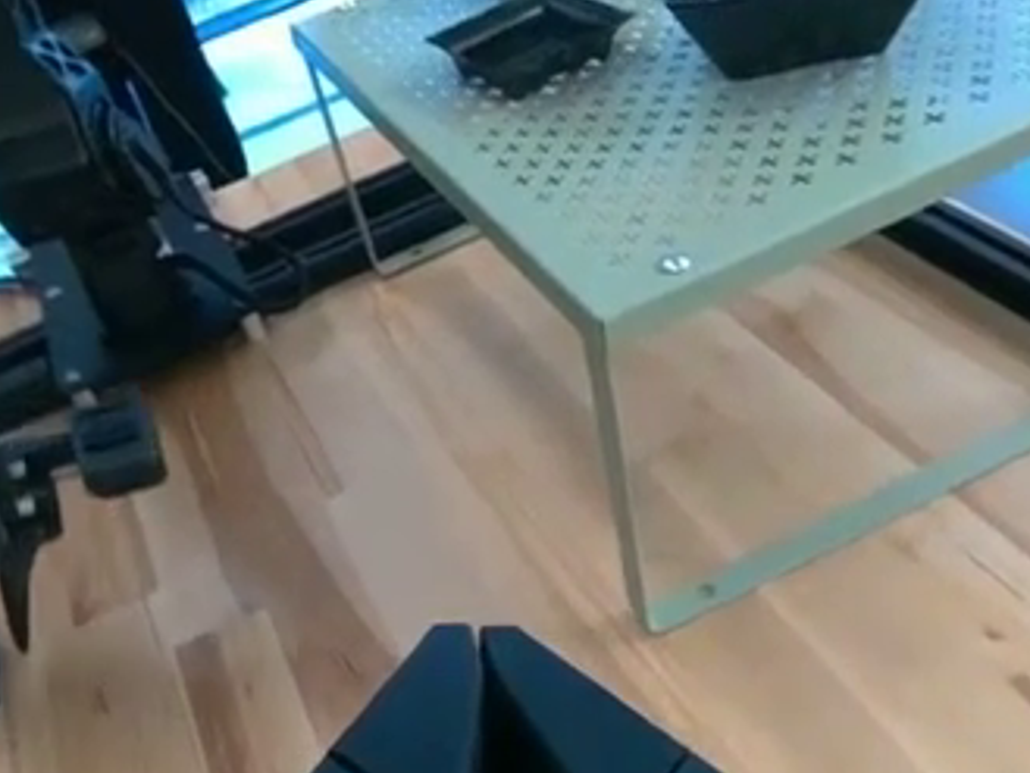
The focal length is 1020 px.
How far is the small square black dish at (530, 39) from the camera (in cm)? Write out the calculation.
Real size ≈ 6.3 cm
Opposite edges: (460, 74), (603, 3)
Size in the image = √((603 - 460)² + (74 - 3)²) = 160 px
Depth = focal length · real size / size in the image = 1020 · 6.3 / 160 = 40.2 cm
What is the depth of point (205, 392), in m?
0.58
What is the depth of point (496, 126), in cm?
38.2
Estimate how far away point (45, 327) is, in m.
0.63
